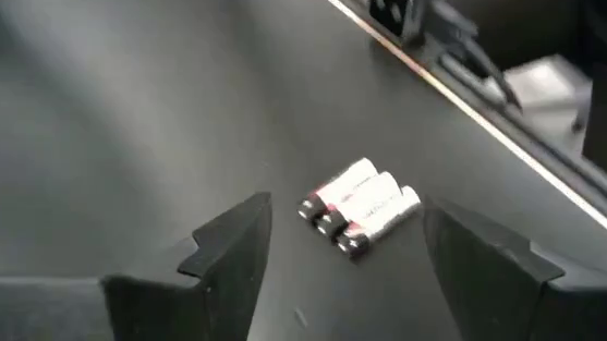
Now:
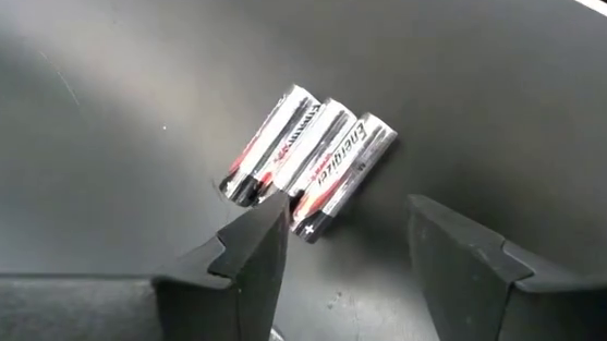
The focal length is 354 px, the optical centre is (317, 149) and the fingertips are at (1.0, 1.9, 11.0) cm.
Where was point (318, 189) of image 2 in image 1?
[364, 221]
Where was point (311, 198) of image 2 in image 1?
[359, 226]
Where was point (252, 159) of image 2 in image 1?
[324, 192]
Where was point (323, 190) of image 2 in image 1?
[367, 222]
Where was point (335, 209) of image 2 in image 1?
[374, 237]
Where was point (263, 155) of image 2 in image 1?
[332, 192]
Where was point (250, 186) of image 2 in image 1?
[319, 208]
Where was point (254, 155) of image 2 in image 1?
[326, 190]
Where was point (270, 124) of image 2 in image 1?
[343, 175]
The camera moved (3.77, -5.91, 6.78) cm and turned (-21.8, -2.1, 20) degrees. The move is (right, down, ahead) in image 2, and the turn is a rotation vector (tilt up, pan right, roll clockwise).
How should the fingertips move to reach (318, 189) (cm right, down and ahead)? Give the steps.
In image 1: (364, 221)
Lens distortion: small
Corrected for the turn = (364, 221) rotated by (21.8, 2.1, -20) degrees = (376, 64)
Parallax in y = 64 - 189 = -125 px
Pixels from centre = 64 - 149 = -85 px
Depth = (focal length × move down - pixels from centre × move ahead) / parallax = (354 × (-5.91) - (-85) × 6.78) / (-125) = (-2092.14 - (-576.3)) / (-125) = -1515.84 / (-125) = 12.1 cm
Right of the camera = (x - centre x) × depth / focal length = (318 - 317) × 12.1 / 354 = 0.0 cm
Down from the camera = (y - centre y) × depth / focal length = (189 - 149) × 12.1 / 354 = 1.4 cm
Offset = (right, down, depth) - fingertips = (0.0, 1.4, 12.1) - (1.0, 1.9, 11.0) = (-1.0, -0.5, 1.1) cm
Between the fingers? maybe
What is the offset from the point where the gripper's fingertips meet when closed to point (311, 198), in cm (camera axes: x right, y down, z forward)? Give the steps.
In image 1: (359, 226)
Lens distortion: small
Corrected for the turn = (359, 226) rotated by (21.8, 2.1, -20) degrees = (372, 71)
Parallax in y = 71 - 198 = -127 px
Pixels from centre = 71 - 149 = -78 px
Depth = (focal length × move down - pixels from centre × move ahead) / parallax = (354 × (-5.91) - (-78) × 6.78) / (-127) = (-2092.14 - (-528.84)) / (-127) = -1563.3 / (-127) = 12.3 cm
Right of the camera = (x - centre x) × depth / focal length = (311 - 317) × 12.3 / 354 = -0.2 cm
Down from the camera = (y - centre y) × depth / focal length = (198 - 149) × 12.3 / 354 = 1.7 cm
Offset = (right, down, depth) - fingertips = (-0.2, 1.7, 12.3) - (1.0, 1.9, 11.0) = (-1.2, -0.2, 1.3) cm
Between the fingers? maybe
